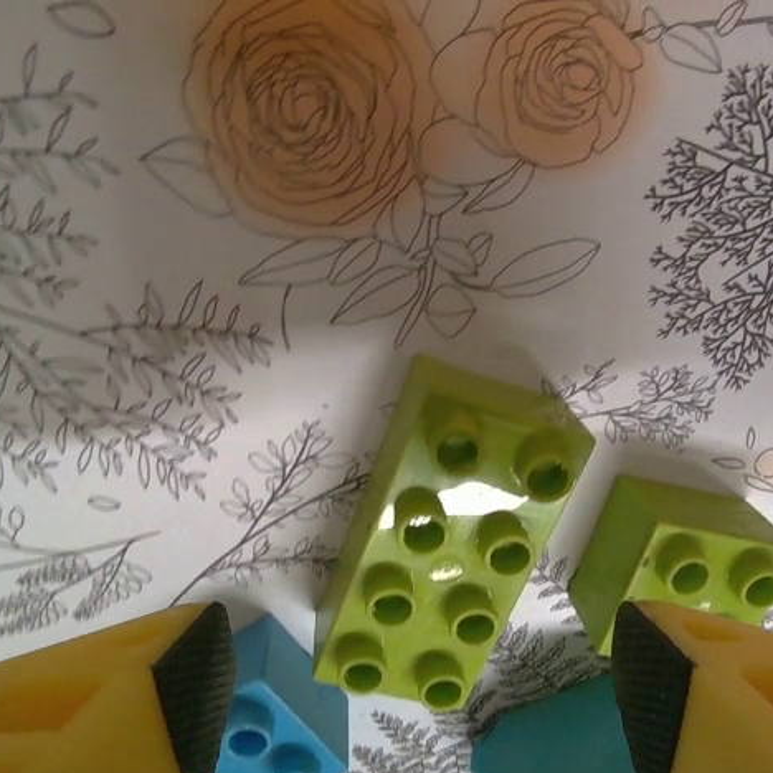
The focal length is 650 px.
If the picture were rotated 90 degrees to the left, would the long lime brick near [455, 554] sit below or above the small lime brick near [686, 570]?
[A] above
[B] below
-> B
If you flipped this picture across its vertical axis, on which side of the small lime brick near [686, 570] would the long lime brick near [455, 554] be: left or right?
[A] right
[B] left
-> A
